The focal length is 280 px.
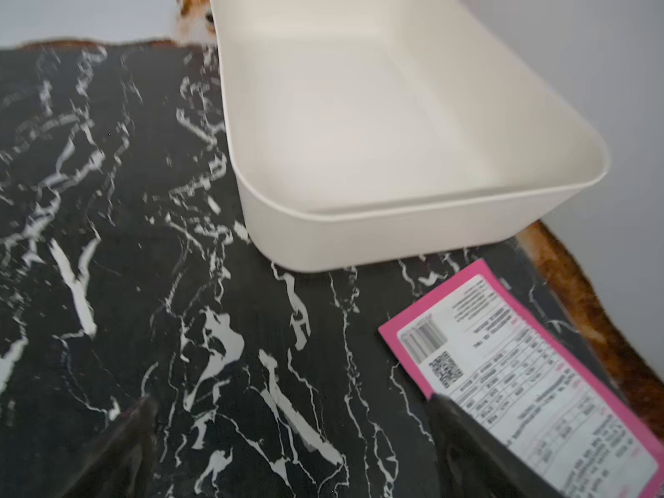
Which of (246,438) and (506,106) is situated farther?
(506,106)

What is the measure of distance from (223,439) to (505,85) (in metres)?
0.340

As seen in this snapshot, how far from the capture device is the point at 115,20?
0.311 metres

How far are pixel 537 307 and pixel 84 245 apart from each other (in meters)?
0.350

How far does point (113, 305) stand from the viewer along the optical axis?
170 mm

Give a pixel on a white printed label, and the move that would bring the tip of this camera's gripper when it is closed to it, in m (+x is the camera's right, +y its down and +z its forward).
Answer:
[534,366], offset (0.148, 0.023, 0.116)

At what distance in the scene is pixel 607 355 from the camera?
25.4cm

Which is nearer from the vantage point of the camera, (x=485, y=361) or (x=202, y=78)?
(x=485, y=361)

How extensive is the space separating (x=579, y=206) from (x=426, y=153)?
135 millimetres

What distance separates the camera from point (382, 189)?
26.9 cm

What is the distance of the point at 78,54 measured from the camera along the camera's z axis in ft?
0.946

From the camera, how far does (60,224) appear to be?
188mm

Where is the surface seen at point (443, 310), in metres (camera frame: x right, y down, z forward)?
(0.080, 0.043, 0.218)

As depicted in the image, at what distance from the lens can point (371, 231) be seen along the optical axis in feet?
0.560

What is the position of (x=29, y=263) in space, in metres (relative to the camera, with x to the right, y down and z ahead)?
(-0.214, 0.010, 0.170)

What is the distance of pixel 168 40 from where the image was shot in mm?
347

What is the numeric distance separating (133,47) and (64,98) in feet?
0.373

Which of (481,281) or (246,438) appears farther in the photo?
(481,281)
